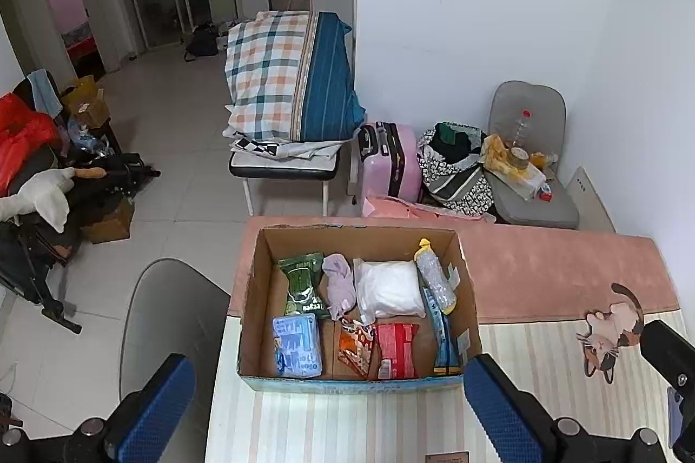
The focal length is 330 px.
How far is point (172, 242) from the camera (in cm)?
158.6
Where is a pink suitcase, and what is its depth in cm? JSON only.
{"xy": [389, 168], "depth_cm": 116.5}
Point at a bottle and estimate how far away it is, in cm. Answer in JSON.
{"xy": [425, 258], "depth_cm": 54.7}
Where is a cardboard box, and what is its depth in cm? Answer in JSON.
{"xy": [113, 226], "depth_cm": 154.0}
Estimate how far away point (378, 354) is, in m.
0.508
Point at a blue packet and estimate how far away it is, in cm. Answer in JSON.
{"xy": [296, 334], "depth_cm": 48.7}
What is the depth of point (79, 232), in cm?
153.6
